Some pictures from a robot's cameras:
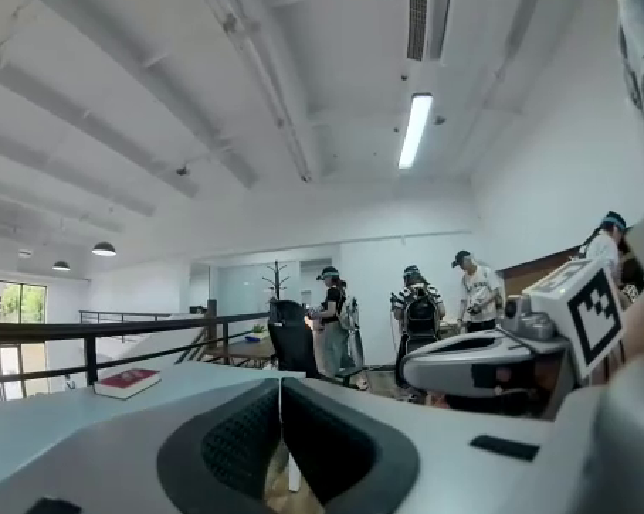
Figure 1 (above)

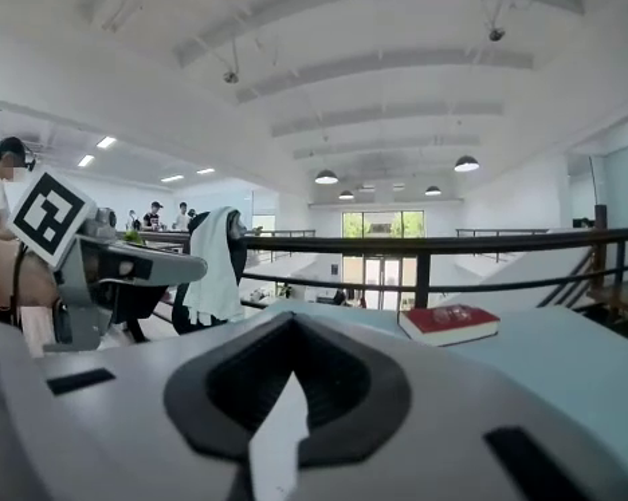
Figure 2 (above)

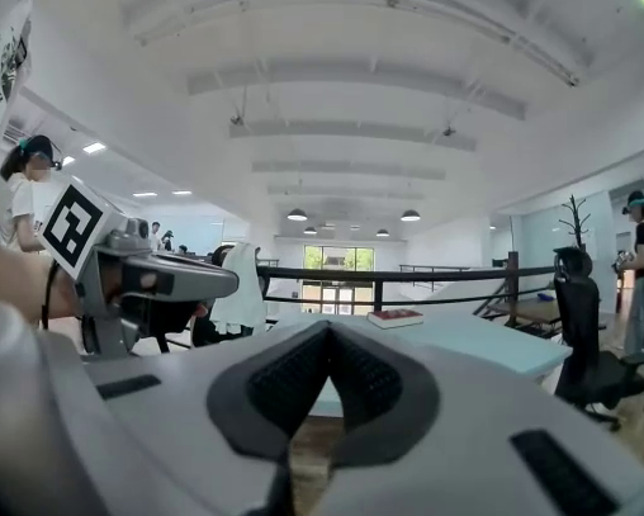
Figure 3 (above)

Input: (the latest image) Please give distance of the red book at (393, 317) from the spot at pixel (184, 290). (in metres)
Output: Around 1.00 m.
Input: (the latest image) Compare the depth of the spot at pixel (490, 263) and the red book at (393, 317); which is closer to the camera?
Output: Looks like the red book at (393, 317).
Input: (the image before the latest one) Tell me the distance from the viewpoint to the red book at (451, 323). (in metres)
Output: It's about 0.51 m away.
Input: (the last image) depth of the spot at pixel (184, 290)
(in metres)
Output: Close to 0.15 m.
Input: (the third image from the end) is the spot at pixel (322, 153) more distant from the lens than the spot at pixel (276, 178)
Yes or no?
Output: no
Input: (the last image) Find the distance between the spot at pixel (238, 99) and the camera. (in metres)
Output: Looks like 2.42 m.
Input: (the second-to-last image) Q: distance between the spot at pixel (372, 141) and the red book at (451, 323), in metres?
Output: Straight line: 5.33 m.
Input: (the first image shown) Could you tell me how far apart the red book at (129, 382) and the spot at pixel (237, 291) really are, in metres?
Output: Around 4.72 m, point to point.
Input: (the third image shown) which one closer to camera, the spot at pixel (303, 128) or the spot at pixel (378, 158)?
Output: The spot at pixel (303, 128), I think.
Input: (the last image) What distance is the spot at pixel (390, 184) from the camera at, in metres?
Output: About 5.29 m.
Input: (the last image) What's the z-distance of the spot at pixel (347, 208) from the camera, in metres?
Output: Somewhere near 6.69 m.
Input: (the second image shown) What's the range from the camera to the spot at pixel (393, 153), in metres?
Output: It's roughly 5.10 m from the lens.
